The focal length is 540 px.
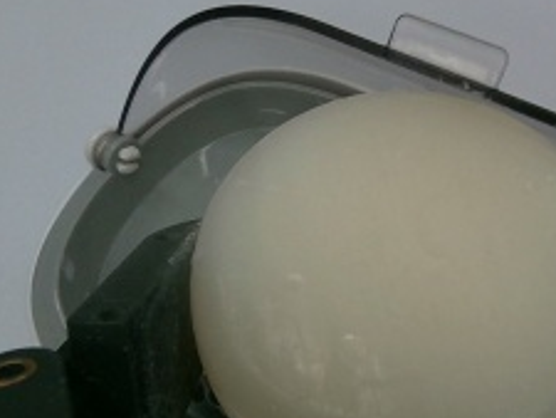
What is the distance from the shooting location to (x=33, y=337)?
0.168 meters

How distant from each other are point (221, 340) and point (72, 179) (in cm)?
13.1

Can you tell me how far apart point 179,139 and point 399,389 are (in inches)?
3.26

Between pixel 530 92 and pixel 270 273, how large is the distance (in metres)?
0.119

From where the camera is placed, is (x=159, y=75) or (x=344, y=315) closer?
(x=344, y=315)

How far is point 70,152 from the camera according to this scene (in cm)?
19.3

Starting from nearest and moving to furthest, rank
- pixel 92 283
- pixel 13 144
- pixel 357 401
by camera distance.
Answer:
pixel 357 401 < pixel 92 283 < pixel 13 144

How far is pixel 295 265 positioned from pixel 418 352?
20 millimetres

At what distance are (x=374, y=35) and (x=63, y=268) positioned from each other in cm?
12.2

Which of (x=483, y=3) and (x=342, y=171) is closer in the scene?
(x=342, y=171)

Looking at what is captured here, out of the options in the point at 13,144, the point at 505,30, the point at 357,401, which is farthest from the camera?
the point at 13,144

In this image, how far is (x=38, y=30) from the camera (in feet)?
0.729

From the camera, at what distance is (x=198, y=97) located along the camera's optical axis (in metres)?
0.125

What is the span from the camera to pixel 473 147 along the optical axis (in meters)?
0.077

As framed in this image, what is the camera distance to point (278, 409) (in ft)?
0.225

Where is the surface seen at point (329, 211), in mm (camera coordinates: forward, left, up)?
(75, -7, 0)

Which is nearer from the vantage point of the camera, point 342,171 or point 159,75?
point 342,171

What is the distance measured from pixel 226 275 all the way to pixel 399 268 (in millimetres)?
24

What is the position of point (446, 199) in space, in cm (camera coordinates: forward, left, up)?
(7.3, -2.4, 0.1)

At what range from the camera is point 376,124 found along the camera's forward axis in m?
0.081

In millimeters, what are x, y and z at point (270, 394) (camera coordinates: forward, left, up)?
(69, 1, -24)

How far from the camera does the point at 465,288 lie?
68 mm

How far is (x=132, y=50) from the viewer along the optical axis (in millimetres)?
204
